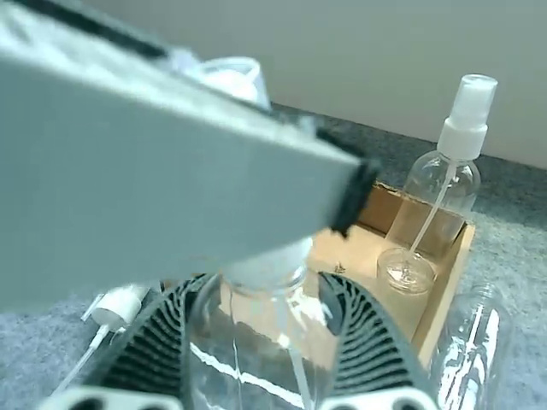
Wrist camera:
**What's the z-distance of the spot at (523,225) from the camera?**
338 mm

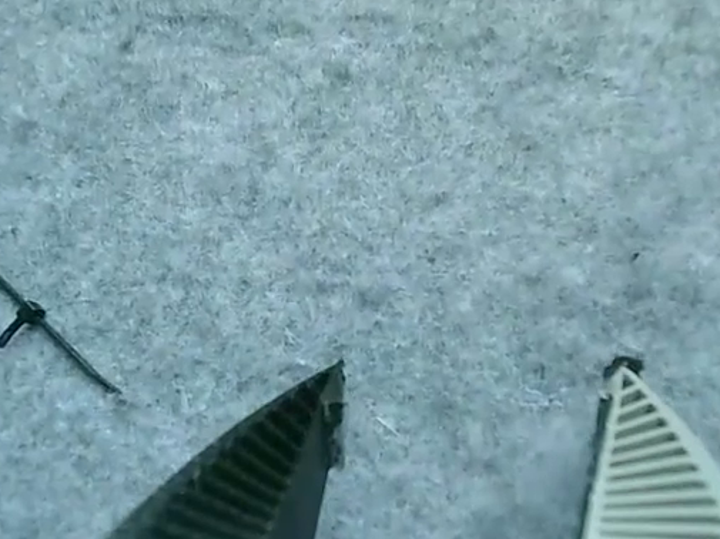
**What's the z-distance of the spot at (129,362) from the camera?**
159 mm

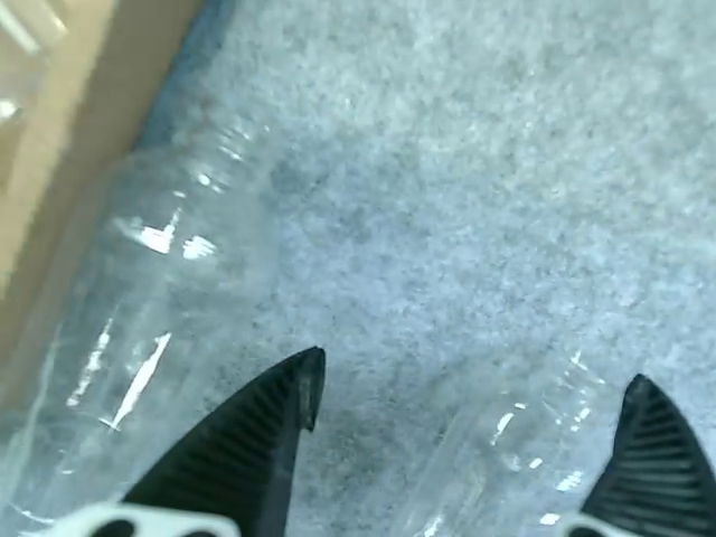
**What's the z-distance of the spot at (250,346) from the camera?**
143 mm

